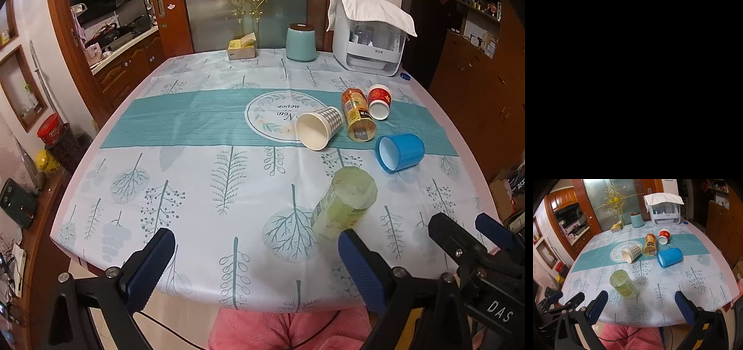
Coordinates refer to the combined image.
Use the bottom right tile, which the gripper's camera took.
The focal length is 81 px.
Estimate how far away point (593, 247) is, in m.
0.725
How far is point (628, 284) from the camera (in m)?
0.254
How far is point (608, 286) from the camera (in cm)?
39.0
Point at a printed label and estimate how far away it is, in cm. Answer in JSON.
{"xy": [625, 285], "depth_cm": 24.4}
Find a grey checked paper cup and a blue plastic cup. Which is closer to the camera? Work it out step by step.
Grey checked paper cup: pixel (632, 254), depth ≈ 41.8 cm
Blue plastic cup: pixel (669, 257), depth ≈ 35.5 cm
Comparison: 35.5 < 41.8
Closer to the camera: blue plastic cup
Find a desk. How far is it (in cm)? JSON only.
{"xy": [694, 261], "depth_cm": 38.1}
